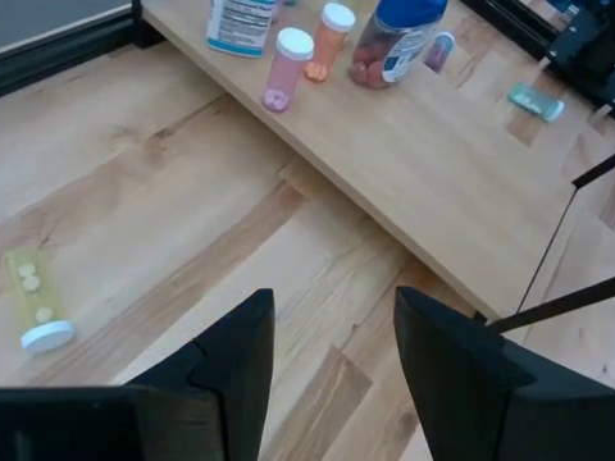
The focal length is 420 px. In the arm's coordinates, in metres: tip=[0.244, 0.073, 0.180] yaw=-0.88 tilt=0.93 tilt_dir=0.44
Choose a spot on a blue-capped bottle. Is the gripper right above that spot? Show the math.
Blue-capped bottle: pixel (396, 36)
Going straight down, the gripper lands at: (219, 409)
Offset right in the picture ≈ 0.099 m
Offset up in the picture ≈ 0.271 m
Picture right, in the arm's axes = (cos(yaw), sin(yaw)) = (cos(-0.88), sin(-0.88)) = (0.637, -0.771)
Picture up, in the arm's axes = (-sin(yaw), cos(yaw)) = (0.771, 0.637)
Move = offset right * picture right + offset up * picture up = 0.099 * (0.637, -0.771) + 0.271 * (0.771, 0.637) = (0.272, 0.096) m
Target = tip + move = (0.244, 0.073) + (0.272, 0.096) = (0.516, 0.169) m
Length of the move = sqrt(0.272^2 + 0.096^2) = 0.288 m
Lined up (within 0.02 m)? 0.288 >= 0.02, so no
